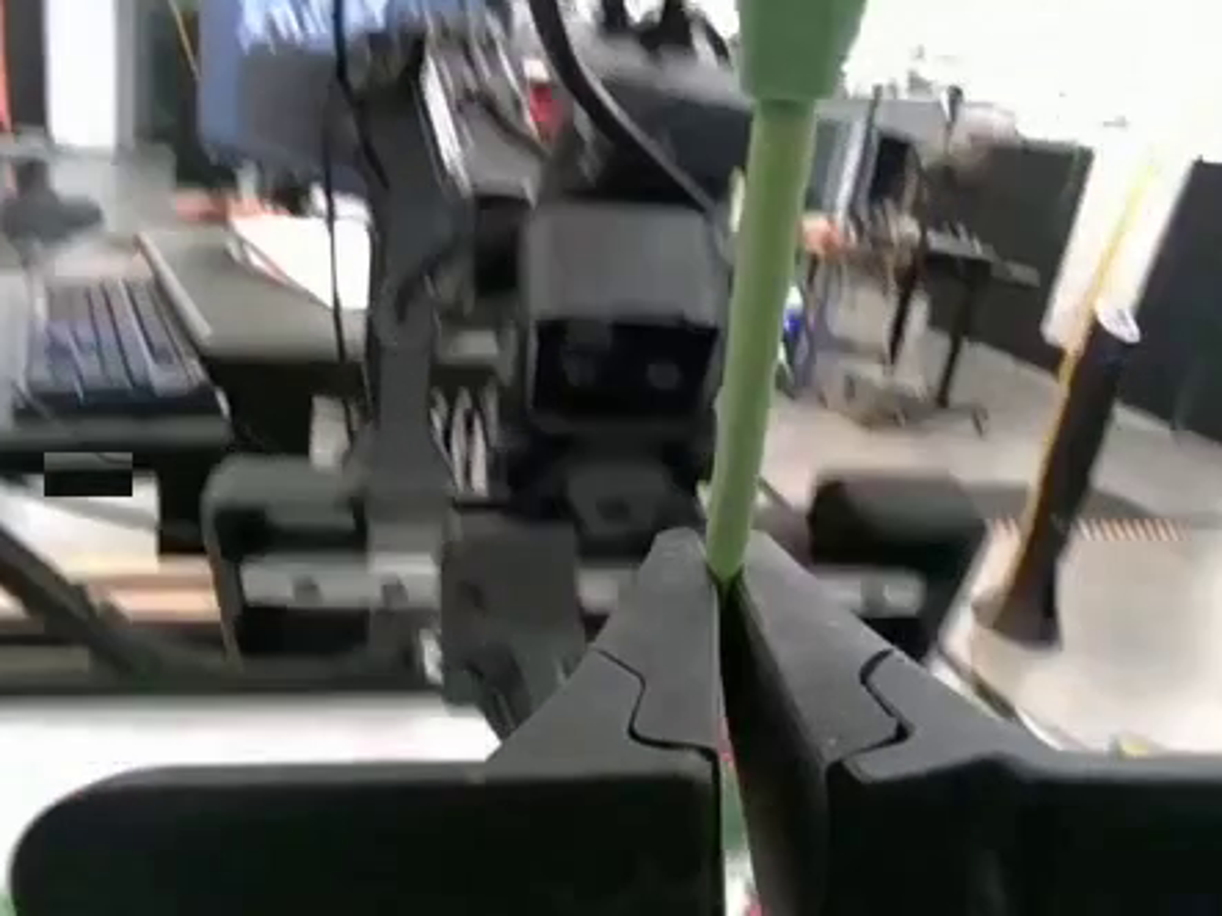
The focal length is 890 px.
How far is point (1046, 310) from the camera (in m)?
4.874
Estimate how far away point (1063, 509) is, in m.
2.653
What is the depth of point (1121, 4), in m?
4.490
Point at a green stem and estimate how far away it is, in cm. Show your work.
Pixel: (779, 153)
Endpoints: (728, 584), (786, 102)
Span in pixels = √((786 - 728)² + (584 - 102)²) = 485 px
Real span ≈ 4.8 cm
Distance = focal length · real span / span in pixels = 890 · 4.8 / 485 = 8.8 cm
